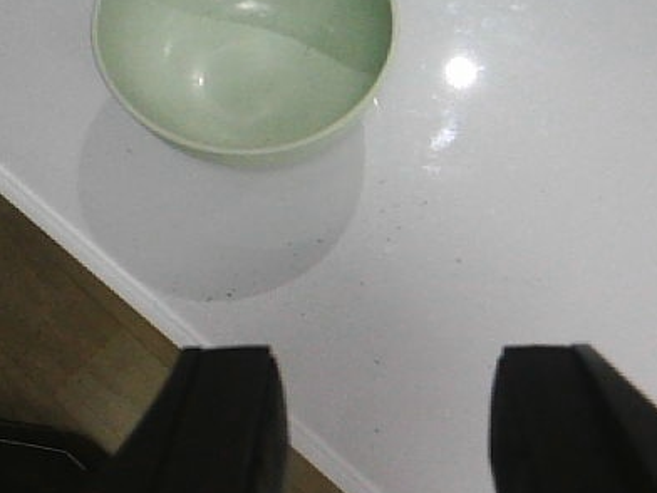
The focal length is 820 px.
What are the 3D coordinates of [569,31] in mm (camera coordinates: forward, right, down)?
(429, 128, -115)

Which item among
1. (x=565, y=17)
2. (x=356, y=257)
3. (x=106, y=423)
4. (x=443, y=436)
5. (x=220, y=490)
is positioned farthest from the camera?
(x=106, y=423)

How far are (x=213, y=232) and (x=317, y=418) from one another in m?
0.10

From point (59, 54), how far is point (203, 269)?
137mm

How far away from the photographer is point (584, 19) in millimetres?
432

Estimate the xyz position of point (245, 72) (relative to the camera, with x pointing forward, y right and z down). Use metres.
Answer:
(0.405, -0.041, -0.086)

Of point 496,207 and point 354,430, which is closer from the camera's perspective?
point 354,430

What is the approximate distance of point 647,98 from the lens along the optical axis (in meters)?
0.42

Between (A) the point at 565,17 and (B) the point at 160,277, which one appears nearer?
(B) the point at 160,277

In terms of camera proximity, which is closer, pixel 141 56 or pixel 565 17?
pixel 141 56

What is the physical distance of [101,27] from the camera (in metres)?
0.35

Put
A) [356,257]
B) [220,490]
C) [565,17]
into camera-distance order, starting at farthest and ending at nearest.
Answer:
[565,17] > [356,257] > [220,490]

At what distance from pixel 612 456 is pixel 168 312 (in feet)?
1.00

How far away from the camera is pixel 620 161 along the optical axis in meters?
0.40

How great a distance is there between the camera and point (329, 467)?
356mm

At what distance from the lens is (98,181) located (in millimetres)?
395

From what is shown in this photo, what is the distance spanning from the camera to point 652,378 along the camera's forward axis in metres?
0.37

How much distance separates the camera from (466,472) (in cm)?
35.5

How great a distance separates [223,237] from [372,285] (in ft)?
0.24

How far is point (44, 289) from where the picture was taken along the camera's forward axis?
1.17 meters

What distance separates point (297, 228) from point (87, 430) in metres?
0.82

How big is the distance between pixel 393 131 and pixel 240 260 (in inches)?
3.88

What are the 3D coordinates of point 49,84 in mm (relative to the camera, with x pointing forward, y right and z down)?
(412, -138, -80)
